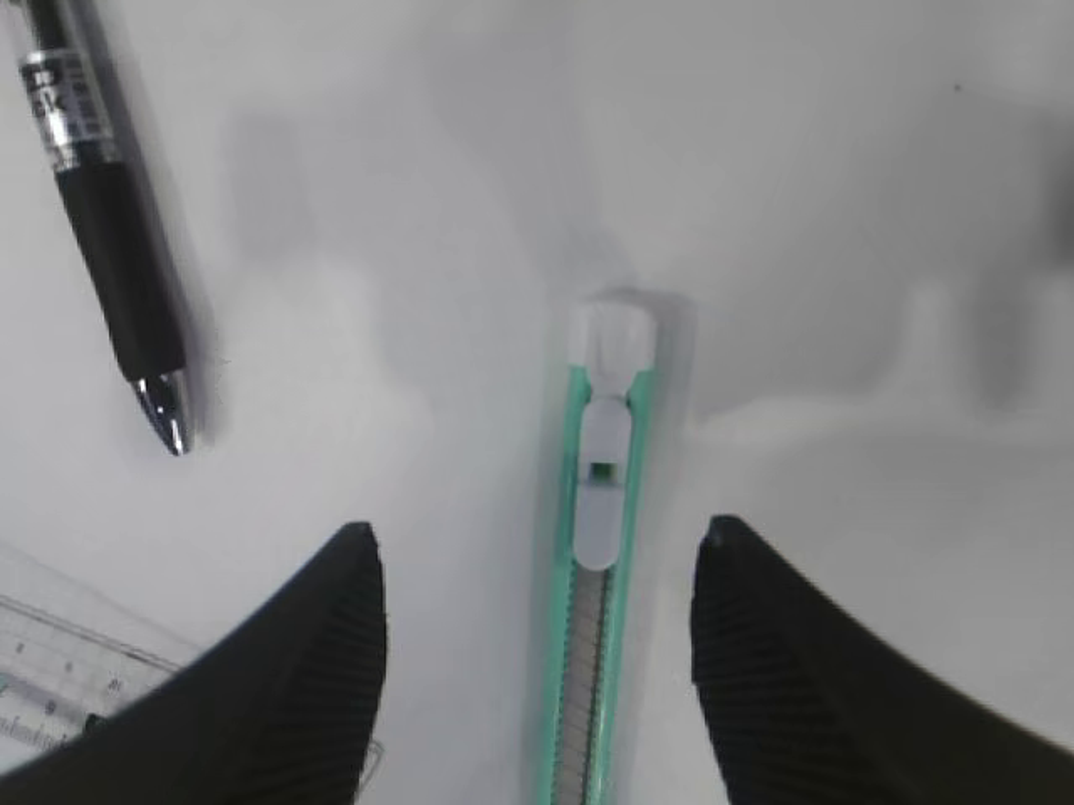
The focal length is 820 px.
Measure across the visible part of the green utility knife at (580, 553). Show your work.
Actual span ≈ 1.5 cm
Edges: (554, 551), (629, 557)
Span in the image = √((629 − 554)² + (557 − 551)²) = 75 px
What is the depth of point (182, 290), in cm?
15.8
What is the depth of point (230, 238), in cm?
15.6
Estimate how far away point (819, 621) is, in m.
0.087
